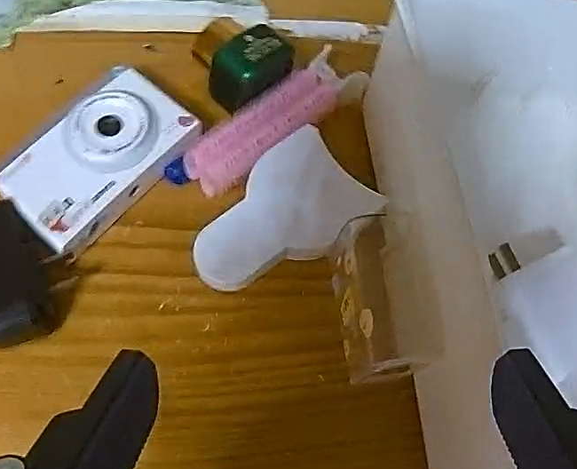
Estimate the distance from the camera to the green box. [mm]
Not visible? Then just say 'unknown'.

about 247 mm

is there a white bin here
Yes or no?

yes

